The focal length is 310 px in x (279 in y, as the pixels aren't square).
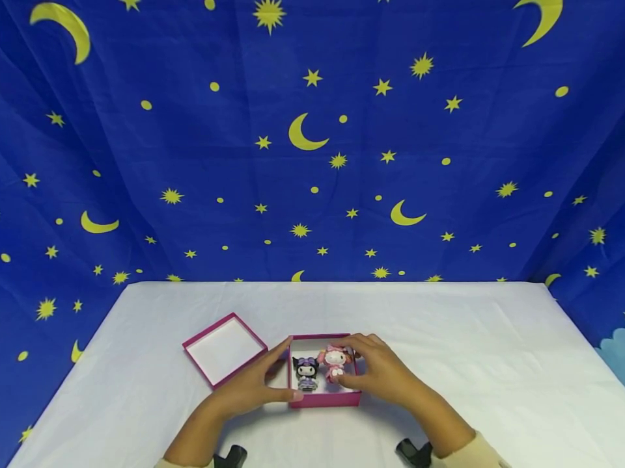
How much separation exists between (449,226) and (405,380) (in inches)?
13.83

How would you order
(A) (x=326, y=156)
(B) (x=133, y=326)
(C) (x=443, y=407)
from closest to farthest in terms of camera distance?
1. (C) (x=443, y=407)
2. (A) (x=326, y=156)
3. (B) (x=133, y=326)

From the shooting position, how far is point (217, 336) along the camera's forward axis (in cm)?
61.6

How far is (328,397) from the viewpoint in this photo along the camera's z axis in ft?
1.695

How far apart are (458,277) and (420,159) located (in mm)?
360

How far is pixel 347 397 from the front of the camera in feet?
1.702

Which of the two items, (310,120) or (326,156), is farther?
(326,156)

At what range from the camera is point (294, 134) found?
0.523 meters

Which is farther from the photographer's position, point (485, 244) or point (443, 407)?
point (485, 244)

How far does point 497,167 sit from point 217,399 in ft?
2.041

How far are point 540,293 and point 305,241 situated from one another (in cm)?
56.5

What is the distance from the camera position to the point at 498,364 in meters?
0.589

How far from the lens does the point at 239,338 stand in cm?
61.0

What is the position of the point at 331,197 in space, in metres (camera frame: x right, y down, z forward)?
(0.037, -0.081, 0.620)

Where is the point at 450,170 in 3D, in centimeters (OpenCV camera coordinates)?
(25.1, -13.0, 57.8)

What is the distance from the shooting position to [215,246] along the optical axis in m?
0.680

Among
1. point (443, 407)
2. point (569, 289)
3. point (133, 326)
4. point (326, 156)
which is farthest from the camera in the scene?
point (569, 289)

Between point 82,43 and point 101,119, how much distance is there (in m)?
0.108

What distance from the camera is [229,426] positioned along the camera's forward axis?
492 mm

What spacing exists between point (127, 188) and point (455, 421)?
0.657 meters

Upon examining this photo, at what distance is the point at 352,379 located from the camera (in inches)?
18.91

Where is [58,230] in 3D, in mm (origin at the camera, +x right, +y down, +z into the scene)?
(-473, -7, 546)
